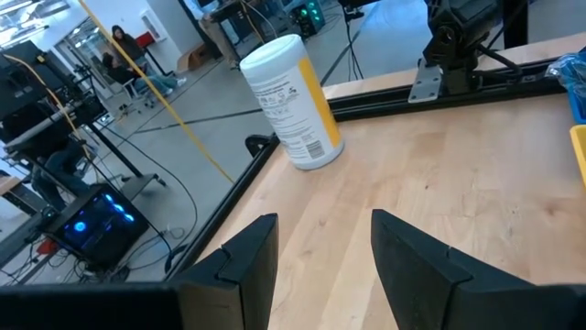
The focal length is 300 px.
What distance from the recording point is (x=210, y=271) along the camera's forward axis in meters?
0.063

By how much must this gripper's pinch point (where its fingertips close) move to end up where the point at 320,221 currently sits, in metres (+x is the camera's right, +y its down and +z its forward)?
(0.027, 0.059, 0.327)

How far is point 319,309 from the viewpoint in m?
0.334

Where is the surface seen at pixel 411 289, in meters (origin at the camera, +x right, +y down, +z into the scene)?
(0.030, 0.031, 0.075)

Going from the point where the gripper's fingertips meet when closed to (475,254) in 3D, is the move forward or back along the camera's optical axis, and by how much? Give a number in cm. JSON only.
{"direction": "forward", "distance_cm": 19.6}

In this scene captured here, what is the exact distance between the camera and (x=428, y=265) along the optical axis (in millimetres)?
66

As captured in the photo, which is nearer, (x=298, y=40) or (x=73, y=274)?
(x=298, y=40)

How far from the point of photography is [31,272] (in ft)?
7.224

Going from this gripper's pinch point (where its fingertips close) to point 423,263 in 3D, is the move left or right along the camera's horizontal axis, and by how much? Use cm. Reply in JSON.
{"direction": "right", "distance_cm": 2.0}

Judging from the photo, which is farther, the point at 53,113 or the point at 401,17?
the point at 401,17

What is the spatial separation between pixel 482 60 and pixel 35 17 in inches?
219.53

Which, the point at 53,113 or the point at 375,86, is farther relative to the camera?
the point at 53,113

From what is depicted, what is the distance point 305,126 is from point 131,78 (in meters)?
5.053

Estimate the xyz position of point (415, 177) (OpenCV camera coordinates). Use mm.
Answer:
(170, 13, 421)

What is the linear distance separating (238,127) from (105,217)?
4.710ft

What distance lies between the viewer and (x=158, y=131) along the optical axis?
4222 millimetres

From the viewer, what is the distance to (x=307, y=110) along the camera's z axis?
1.546ft

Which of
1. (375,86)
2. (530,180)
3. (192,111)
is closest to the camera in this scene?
(530,180)

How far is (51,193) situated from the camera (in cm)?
221.2

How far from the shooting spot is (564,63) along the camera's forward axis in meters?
0.338

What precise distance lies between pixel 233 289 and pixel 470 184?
0.391 m

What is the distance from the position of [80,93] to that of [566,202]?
8.819ft

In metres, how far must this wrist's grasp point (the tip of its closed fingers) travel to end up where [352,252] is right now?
0.282

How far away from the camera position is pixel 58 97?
80.04 inches

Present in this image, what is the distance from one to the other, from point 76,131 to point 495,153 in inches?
107.13

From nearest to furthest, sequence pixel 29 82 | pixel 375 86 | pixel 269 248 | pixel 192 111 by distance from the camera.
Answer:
pixel 269 248 < pixel 375 86 < pixel 29 82 < pixel 192 111

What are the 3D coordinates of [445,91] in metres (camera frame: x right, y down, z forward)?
(0.260, -0.133, 0.511)
